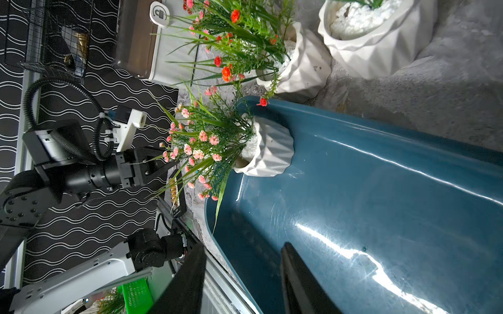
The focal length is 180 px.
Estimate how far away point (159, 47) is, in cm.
50.8
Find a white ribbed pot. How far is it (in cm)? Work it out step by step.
Pixel: (271, 160)
Opposite edges: (257, 176), (278, 123)
Size in pixels = √((278 - 257)² + (176 - 123)²) = 57 px
Physical size ≈ 8.4 cm
Depth = focal length × physical size / size in pixels = 180 × 8.4 / 57 = 26.5 cm
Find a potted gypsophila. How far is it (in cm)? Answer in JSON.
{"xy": [254, 38], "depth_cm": 18.5}
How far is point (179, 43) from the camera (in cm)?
54.0
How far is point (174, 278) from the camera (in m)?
0.069
